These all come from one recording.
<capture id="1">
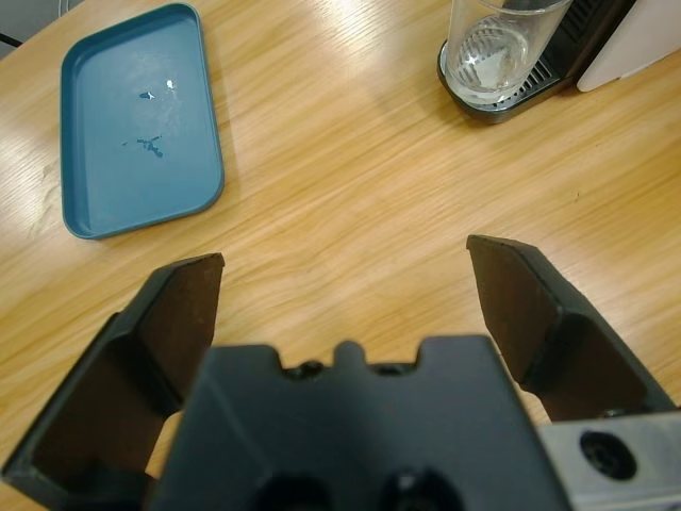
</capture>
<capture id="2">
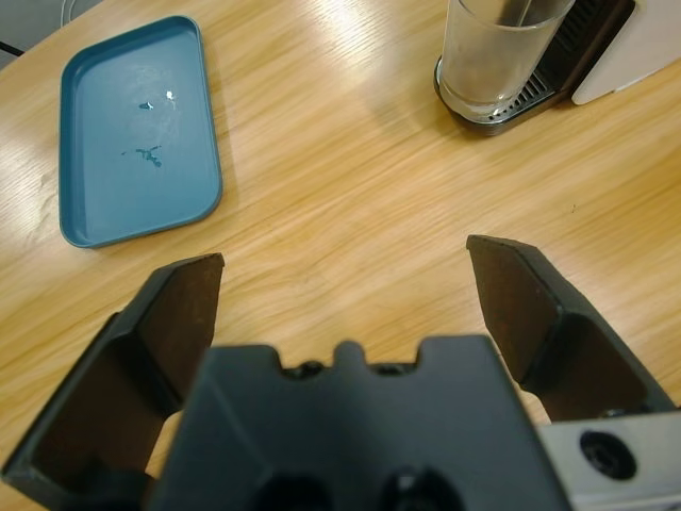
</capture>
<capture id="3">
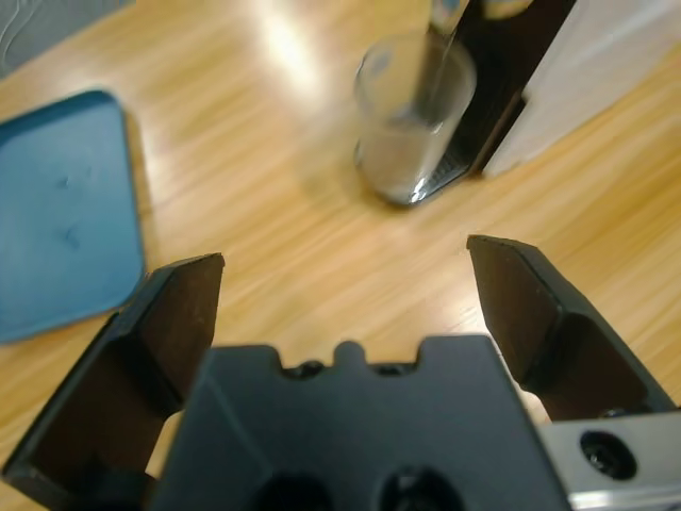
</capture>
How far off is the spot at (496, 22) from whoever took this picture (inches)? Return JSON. {"value_in": 6.7}
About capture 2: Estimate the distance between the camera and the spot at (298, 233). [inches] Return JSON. {"value_in": 11.2}
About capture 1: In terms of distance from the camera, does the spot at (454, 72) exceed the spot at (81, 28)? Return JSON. {"value": false}
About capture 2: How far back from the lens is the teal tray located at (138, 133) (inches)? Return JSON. {"value_in": 12.7}
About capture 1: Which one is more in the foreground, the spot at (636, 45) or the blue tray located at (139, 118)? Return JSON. {"value": "spot at (636, 45)"}
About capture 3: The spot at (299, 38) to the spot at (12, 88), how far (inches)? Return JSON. {"value_in": 13.2}
